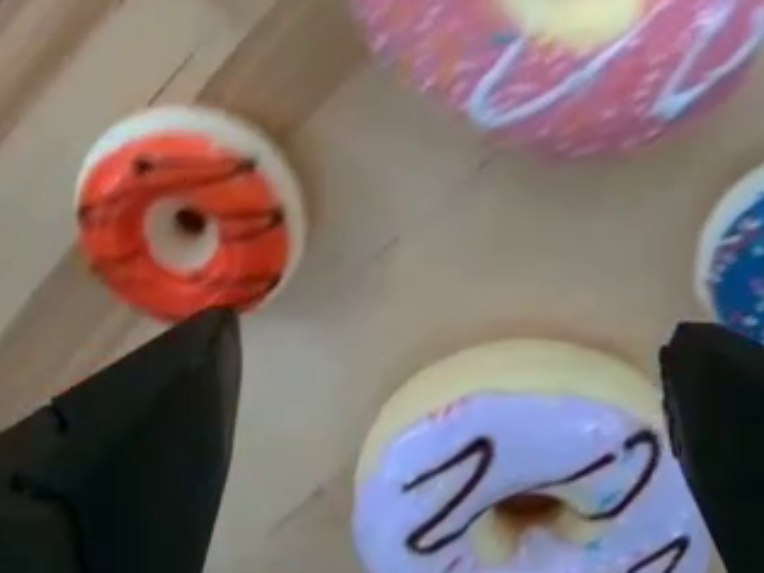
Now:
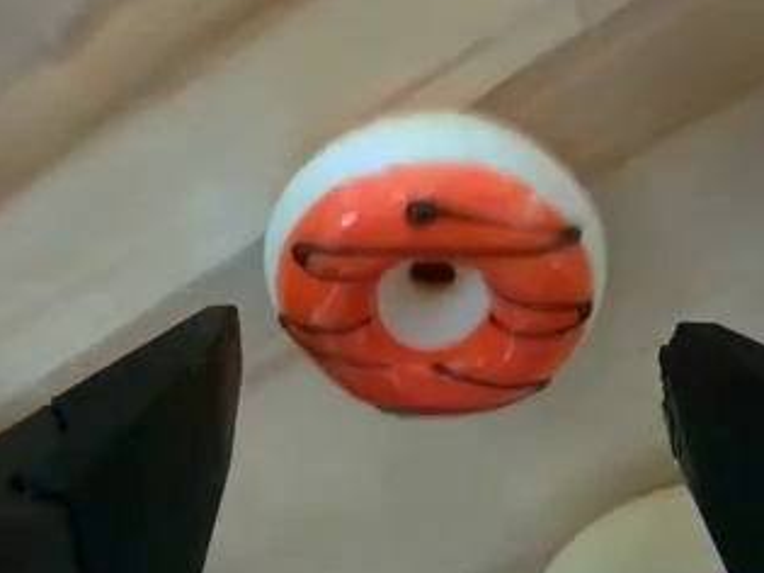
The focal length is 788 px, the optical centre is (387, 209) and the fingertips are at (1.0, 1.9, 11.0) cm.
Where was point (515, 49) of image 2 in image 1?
[208, 59]
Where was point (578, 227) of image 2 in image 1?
[252, 159]
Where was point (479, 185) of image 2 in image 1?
[175, 143]
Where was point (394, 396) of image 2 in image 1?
[169, 303]
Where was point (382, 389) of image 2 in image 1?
[159, 299]
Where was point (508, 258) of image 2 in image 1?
[204, 187]
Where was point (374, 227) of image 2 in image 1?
[119, 183]
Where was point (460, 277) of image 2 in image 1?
[207, 219]
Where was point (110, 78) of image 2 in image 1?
out of view
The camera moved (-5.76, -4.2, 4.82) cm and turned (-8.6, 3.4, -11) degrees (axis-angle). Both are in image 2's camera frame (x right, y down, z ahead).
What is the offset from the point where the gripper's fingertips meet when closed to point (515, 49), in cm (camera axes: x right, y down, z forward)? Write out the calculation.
Match in image 1: (208, 59)
Lens distortion: small
Corrected for the turn = (208, 59) rotated by (8.6, -3.4, 11) degrees = (195, -109)
Disparity in x = 195 - 515 = -320 px
Pixels from centre = 195 - 387 = -192 px
Depth = (focal length * move right - pixels from centre * move ahead) / disparity = (788 * (-5.76) - (-192) * 4.82) / (-320) = (-4538.88 - (-925.44)) / (-320) = -3613.44 / (-320) = 11.3 cm
Right of the camera = (x - centre x) * depth / focal length = (515 - 387) * 11.3 / 788 = 1.8 cm
Down from the camera = (y - centre y) * depth / focal length = (49 - 209) * 11.3 / 788 = -2.3 cm
Offset = (right, down, depth) - fingertips = (1.8, -2.3, 11.3) - (1.0, 1.9, 11.0) = (0.8, -4.2, 0.3) cm
Between the fingers? no
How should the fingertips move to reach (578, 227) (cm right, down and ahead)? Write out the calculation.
Match in image 1: (252, 159)
Lens distortion: small
Corrected for the turn = (252, 159) rotated by (8.6, -3.4, 11) degrees = (224, 7)
Disparity in x = 224 - 578 = -354 px
Pixels from centre = 224 - 387 = -163 px
Depth = (focal length * move right - pixels from centre * move ahead) / disparity = (788 * (-5.76) - (-163) * 4.82) / (-354) = (-4538.88 - (-785.66)) / (-354) = -3753.22 / (-354) = 10.6 cm
Right of the camera = (x - centre x) * depth / focal length = (578 - 387) * 10.6 / 788 = 2.6 cm
Down from the camera = (y - centre y) * depth / focal length = (227 - 209) * 10.6 / 788 = 0.2 cm
Offset = (right, down, depth) - fingertips = (2.6, 0.2, 10.6) - (1.0, 1.9, 11.0) = (1.6, -1.7, -0.4) cm
Between the fingers? maybe
